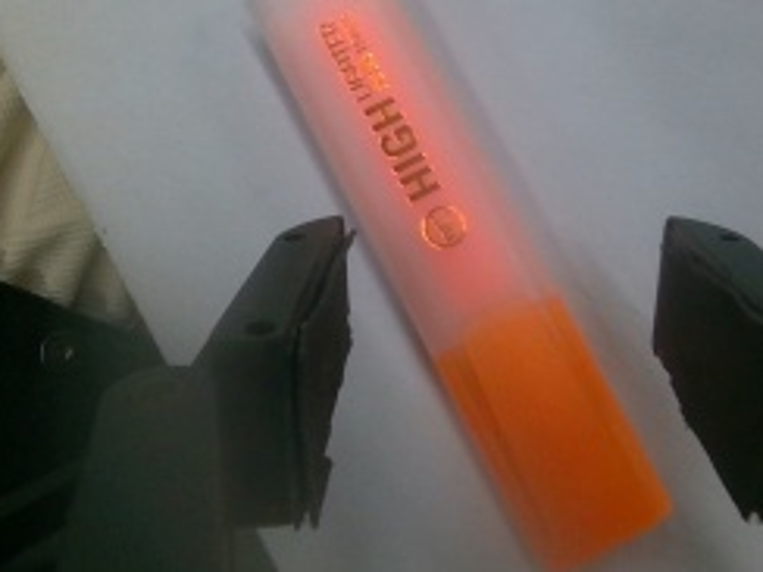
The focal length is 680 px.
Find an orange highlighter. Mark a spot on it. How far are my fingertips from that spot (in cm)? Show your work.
Where the fingertips would meet: at (496, 263), depth ≈ 11.2 cm
Orange highlighter: at (573, 479), depth ≈ 11.2 cm
Ahead = object depth - fingertip depth = 11.2 - 11.2 = 0.0 cm
Right of the fingertips ≈ 1.3 cm
Down from the fingertips ≈ 3.6 cm
Distance = √(ahead² + right² + down²) = √(0.0² + 1.3² + 3.6²) = 3.8 cm
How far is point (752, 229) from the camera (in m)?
0.129
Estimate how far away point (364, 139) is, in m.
0.120
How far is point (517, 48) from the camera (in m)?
0.137
